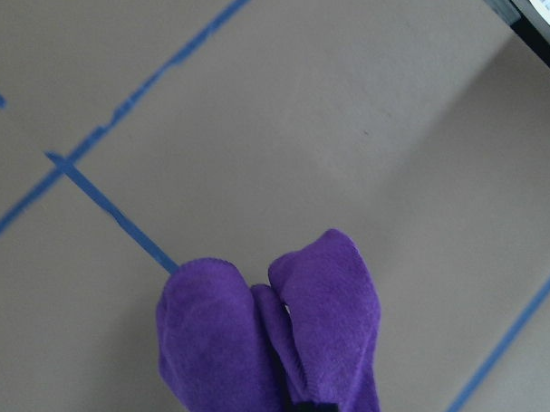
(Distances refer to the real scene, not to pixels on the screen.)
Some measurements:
d(point 522,362, point 512,264) - 4 inches
measured distance point 368,317 to point 538,138 - 13 inches
dist point 497,207 to point 332,107 - 7 inches
viewer distance to point 522,362 - 16 inches
point 332,107 range from camera - 15 inches
depth to point 368,317 - 8 inches
